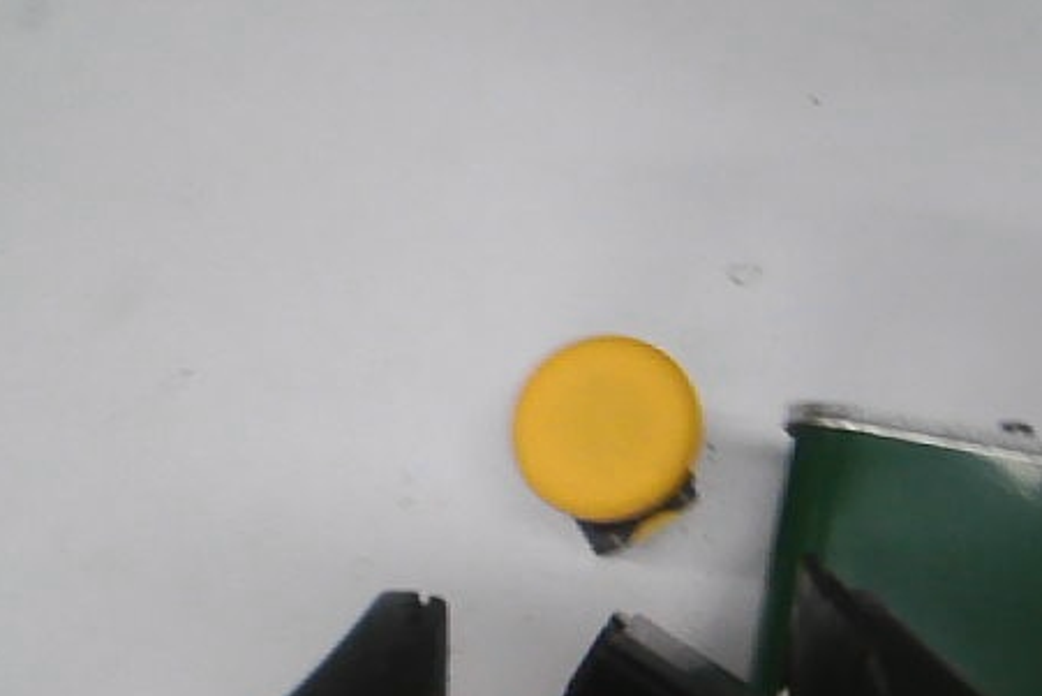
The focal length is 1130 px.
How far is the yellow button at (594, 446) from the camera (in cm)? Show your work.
True size ≈ 3.8 cm
Opposite edges: (530, 486), (694, 385)
Size in pixels = √((694 - 530)² + (486 - 385)²) = 193 px
Depth = focal length · true size / size in pixels = 1130 · 3.8 / 193 = 22.2 cm
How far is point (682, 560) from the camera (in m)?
0.290
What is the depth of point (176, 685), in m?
0.287
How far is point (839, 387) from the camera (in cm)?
30.0
